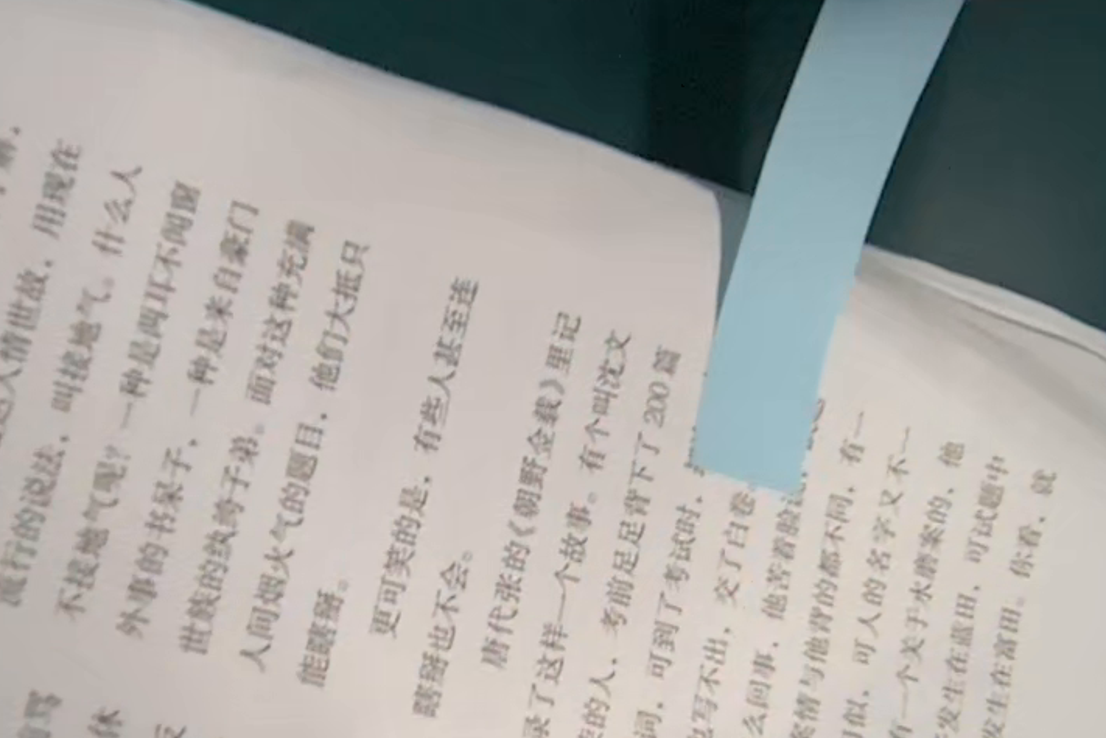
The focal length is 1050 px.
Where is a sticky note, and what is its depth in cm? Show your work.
Pixel: (766, 366)
Edge pixels: (756, 185), (868, 223)
Apparent size = √((868 − 756)² + (223 − 185)²) = 118 px
Physical size ≈ 1.9 cm
Depth = focal length × physical size ÷ apparent size = 1050 × 1.9 ÷ 118 = 16.9 cm
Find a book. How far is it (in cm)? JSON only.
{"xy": [8, 692], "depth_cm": 14.2}
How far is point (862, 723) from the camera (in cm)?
17.1
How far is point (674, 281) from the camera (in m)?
0.166
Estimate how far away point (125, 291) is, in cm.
14.6
